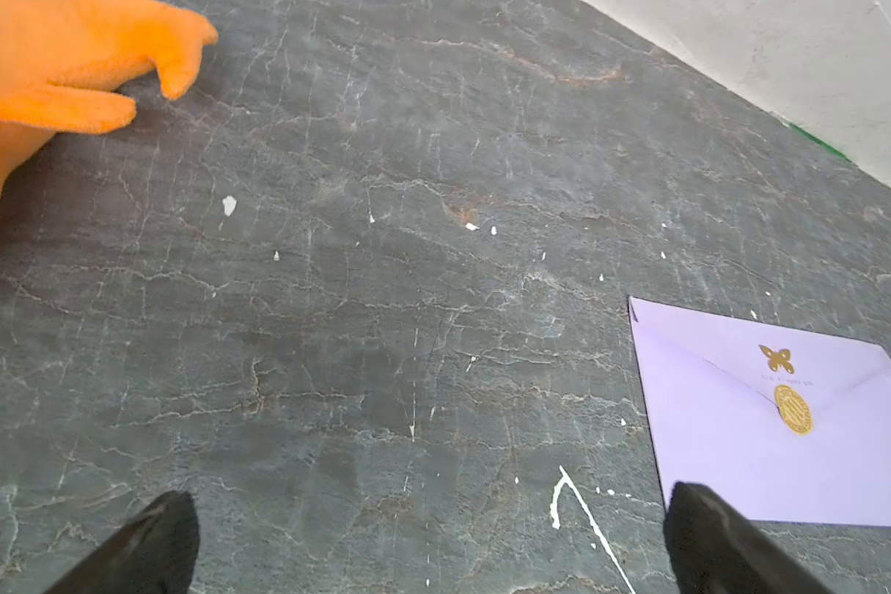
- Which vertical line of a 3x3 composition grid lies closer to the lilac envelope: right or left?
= right
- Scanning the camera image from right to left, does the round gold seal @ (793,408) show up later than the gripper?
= no
